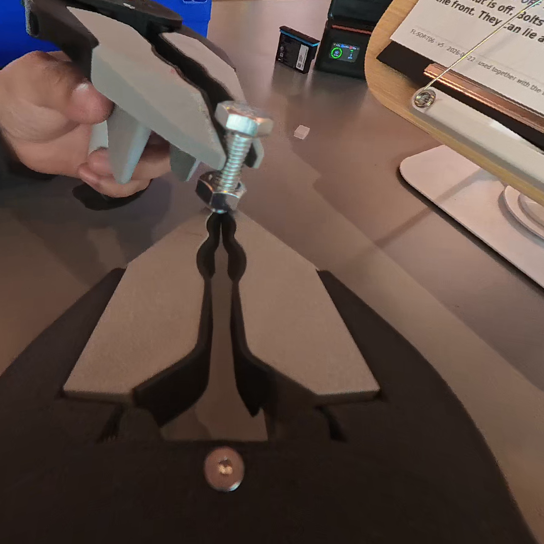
So how far is the hex nut at [218, 197] from the battery at [298, 52]? about 39.1 cm
So how far is the stand at [530, 154] from the bolt at [240, 120]? about 17.3 cm
So how far is the spot at pixel [380, 48] from the spot at pixel [237, 186]? about 21.0 cm
